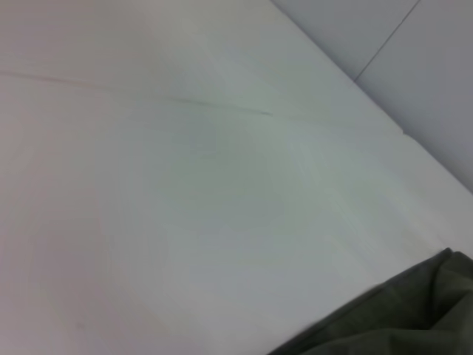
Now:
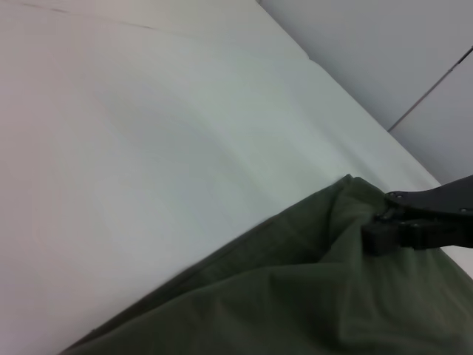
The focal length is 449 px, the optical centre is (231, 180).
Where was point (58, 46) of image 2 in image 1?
[205, 133]
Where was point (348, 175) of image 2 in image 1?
[448, 249]
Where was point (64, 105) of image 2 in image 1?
[214, 182]
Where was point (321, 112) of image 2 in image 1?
[416, 185]
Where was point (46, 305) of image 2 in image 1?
[219, 341]
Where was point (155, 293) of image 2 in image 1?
[293, 342]
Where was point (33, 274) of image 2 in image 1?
[209, 316]
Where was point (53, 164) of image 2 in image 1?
[212, 230]
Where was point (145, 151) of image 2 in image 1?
[273, 221]
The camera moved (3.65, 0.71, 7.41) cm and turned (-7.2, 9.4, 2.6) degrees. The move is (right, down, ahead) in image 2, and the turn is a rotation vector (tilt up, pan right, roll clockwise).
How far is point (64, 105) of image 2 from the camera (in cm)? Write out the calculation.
Match in image 1: (214, 182)
Lens distortion: small
Corrected for the turn = (214, 182) rotated by (7.2, -9.4, -2.6) degrees = (137, 127)
Parallax in x = 137 - 64 = 73 px
Pixels from centre = 137 - 231 = -94 px
Depth = (focal length * move right - pixels from centre * move ahead) / parallax = (449 * 3.65 - (-94) * 7.41) / 73 = (1638.85 - (-696.54)) / 73 = 2335.39 / 73 = 32.0 cm
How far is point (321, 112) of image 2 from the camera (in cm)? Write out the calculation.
Match in image 1: (416, 185)
Lens distortion: small
Corrected for the turn = (416, 185) rotated by (7.2, -9.4, -2.6) degrees = (334, 123)
Parallax in x = 334 - 321 = 13 px
Pixels from centre = 334 - 231 = 103 px
Depth = (focal length * move right - pixels from centre * move ahead) / parallax = (449 * 3.65 - 103 * 7.41) / 13 = (1638.85 - 763.23) / 13 = 875.62 / 13 = 67.4 cm
